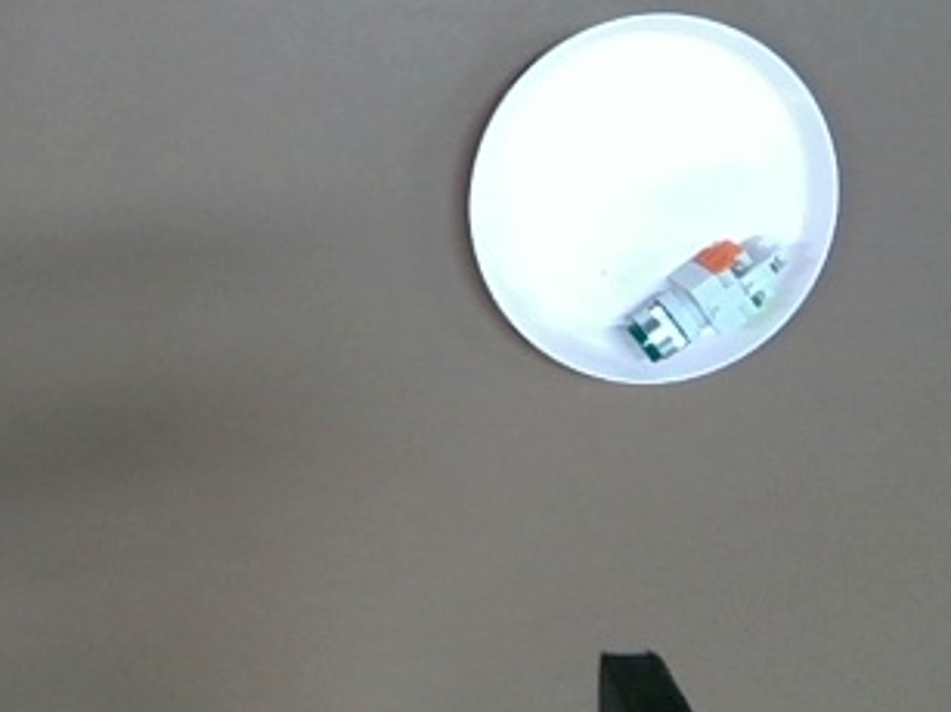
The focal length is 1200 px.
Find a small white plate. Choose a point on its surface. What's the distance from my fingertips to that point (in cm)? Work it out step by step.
Where the fingertips would meet: pixel (247, 679), depth ≈ 16.4 cm
Small white plate: pixel (661, 137), depth ≈ 60.2 cm
Ahead = object depth − fingertip depth = 60.2 − 16.4 = 43.8 cm
Right of the fingertips ≈ 17.9 cm
Down from the fingertips ≈ -11.3 cm
Total distance = √(ahead² + right² + down²) = √(43.8² + 17.9² + (-11.3)²) = 48.6 cm
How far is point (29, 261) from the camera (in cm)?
60.4
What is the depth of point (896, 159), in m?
0.611
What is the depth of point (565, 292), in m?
0.612
